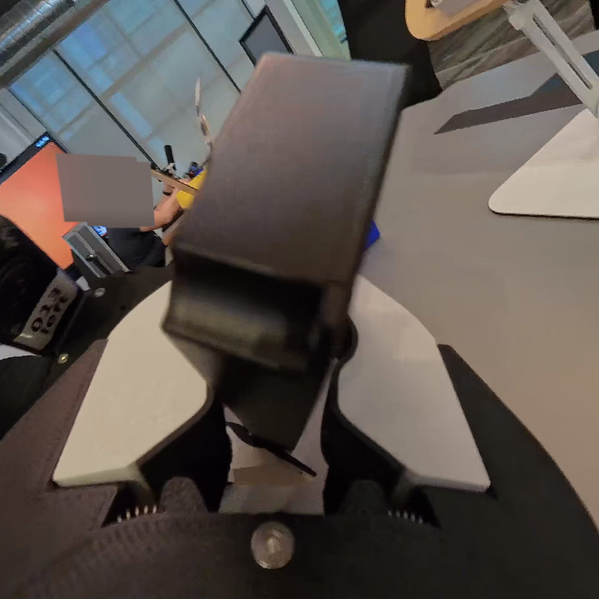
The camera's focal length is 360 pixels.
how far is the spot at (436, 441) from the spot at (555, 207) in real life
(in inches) About 12.0 inches, straight-line.
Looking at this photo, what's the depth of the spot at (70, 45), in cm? The spot at (70, 45) sits about 404.1 centimeters away.
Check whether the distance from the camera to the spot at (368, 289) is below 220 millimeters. Yes.
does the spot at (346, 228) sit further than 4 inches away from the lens No.
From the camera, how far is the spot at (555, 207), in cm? Roughly 29.9 centimeters from the viewpoint.
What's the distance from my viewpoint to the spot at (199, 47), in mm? 4561 millimeters from the camera.
